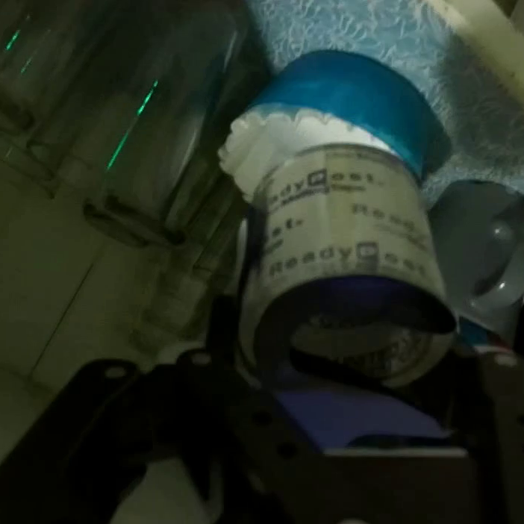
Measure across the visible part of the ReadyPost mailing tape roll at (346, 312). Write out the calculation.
Real size: about 6.6 cm
Opposite edges: (346, 144), (348, 372)
Size in pixels = sqrt((348 - 346)^2 + (372 - 144)^2) = 228 px
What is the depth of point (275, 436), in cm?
9.1
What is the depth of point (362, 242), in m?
0.136
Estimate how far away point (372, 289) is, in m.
0.131
